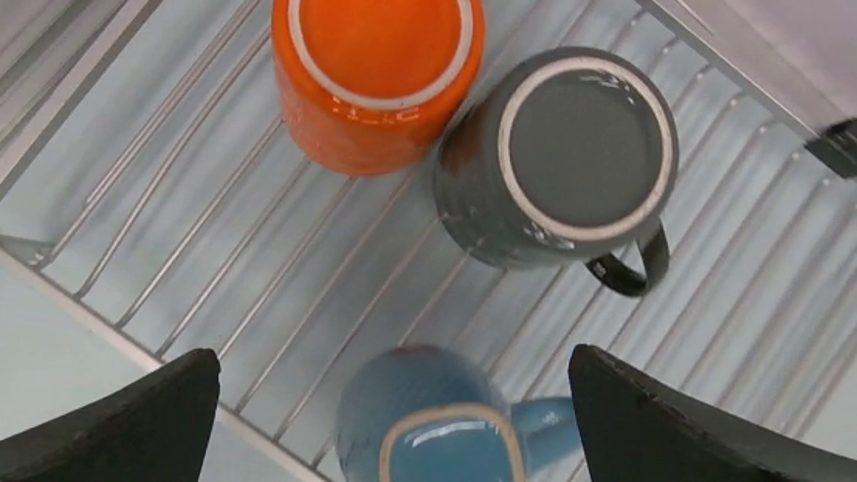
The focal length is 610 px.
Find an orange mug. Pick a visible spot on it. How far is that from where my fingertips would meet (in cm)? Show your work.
Where the fingertips would meet: at (393, 362), depth ≈ 14.9 cm
Orange mug: at (375, 17), depth ≈ 23.1 cm
Ahead = object depth - fingertip depth = 23.1 - 14.9 = 8.2 cm
Right of the fingertips ≈ -0.8 cm
Down from the fingertips ≈ -12.2 cm
Total distance = √(ahead² + right² + down²) = √(8.2² + (-0.8)² + (-12.2)²) = 14.7 cm
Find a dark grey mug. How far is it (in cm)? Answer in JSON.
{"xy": [558, 169], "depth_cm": 23.6}
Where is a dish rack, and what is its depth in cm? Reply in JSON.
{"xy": [155, 200], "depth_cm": 33.5}
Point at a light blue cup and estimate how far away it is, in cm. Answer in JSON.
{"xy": [437, 456], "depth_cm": 21.0}
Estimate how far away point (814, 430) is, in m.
0.38
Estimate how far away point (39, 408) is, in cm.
33.0
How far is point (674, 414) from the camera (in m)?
0.10
